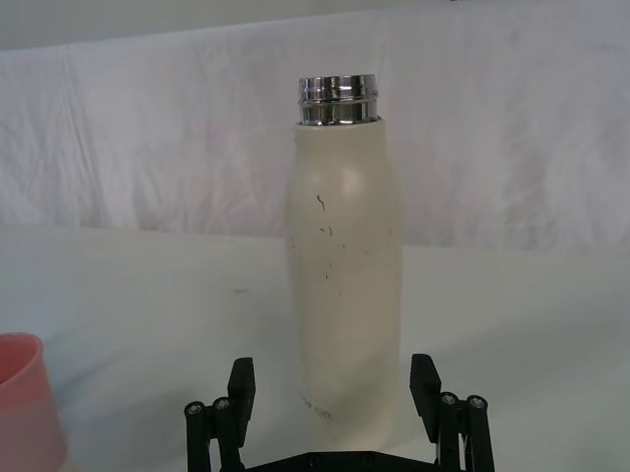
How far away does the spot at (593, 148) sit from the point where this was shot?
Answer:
About 50.6 centimeters from the camera.
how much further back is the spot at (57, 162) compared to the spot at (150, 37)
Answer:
The spot at (57, 162) sits 12.4 centimeters further back.
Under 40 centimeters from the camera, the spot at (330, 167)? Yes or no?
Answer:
yes
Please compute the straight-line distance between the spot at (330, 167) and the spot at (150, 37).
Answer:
Around 59.0 centimeters.
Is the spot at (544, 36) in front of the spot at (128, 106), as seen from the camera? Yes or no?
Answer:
yes
